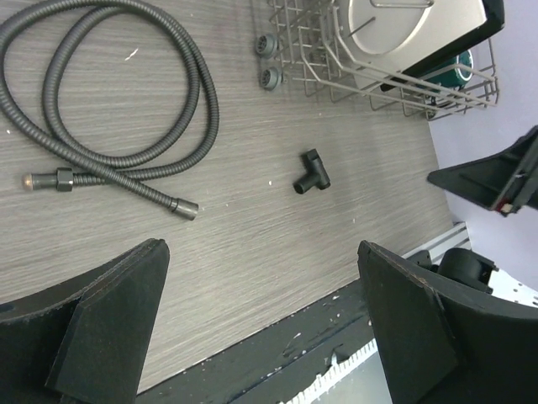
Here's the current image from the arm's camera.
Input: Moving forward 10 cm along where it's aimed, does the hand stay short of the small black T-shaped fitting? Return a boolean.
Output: True
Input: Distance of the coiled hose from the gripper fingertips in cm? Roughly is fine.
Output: 25 cm.
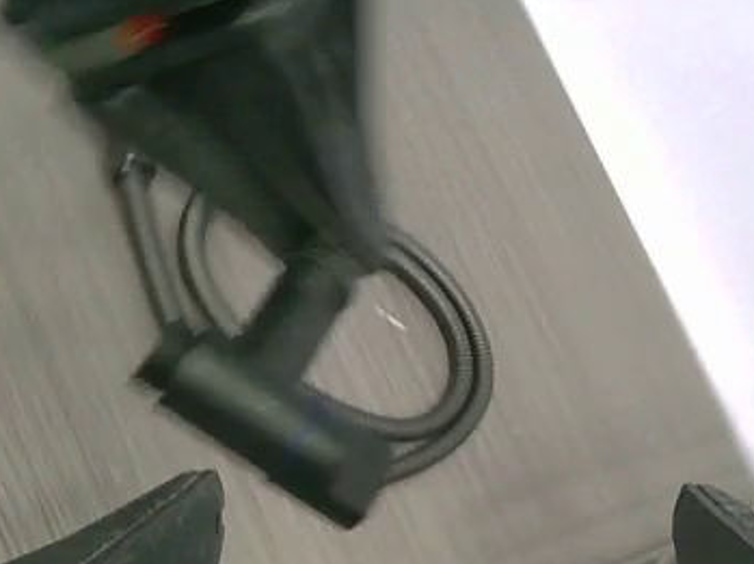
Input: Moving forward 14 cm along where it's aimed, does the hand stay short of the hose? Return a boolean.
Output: True
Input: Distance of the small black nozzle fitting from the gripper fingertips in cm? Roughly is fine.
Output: 6 cm.
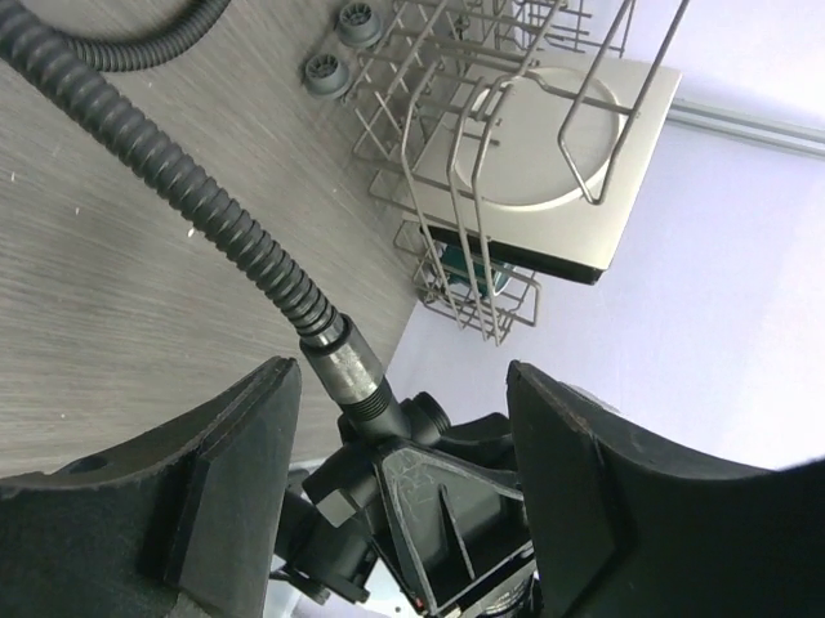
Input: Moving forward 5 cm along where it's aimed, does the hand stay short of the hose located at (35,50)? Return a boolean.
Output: False
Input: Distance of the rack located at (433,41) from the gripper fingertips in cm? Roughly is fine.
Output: 30 cm.
